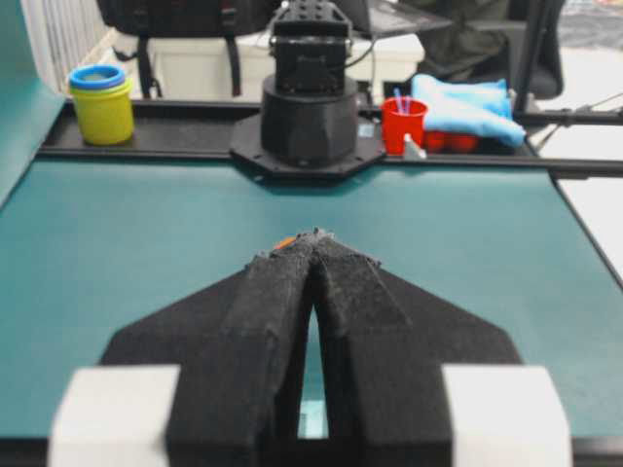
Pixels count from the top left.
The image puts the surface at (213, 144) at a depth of 81.7 cm.
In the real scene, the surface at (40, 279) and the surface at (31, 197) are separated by 15.4 cm, point to point.
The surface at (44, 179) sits 71.4 cm from the camera.
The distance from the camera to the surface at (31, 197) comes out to 68.3 cm.
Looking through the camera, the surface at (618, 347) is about 53.9 cm away.
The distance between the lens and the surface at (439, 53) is 182.8 cm.
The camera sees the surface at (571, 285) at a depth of 60.6 cm.
